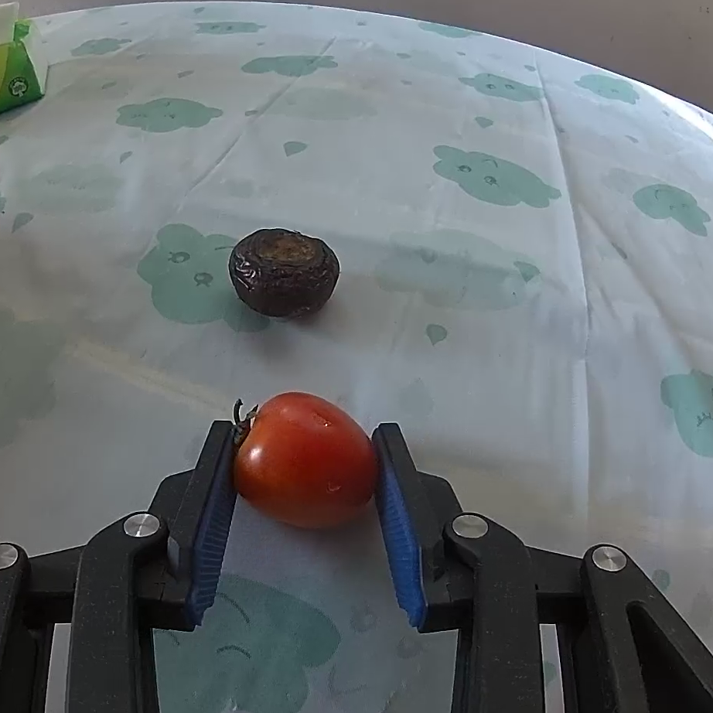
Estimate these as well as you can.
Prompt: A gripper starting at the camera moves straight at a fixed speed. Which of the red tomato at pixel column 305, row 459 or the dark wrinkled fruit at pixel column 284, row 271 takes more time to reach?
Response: The dark wrinkled fruit

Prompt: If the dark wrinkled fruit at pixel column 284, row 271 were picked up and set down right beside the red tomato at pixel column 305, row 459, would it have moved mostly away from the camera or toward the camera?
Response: Toward the camera

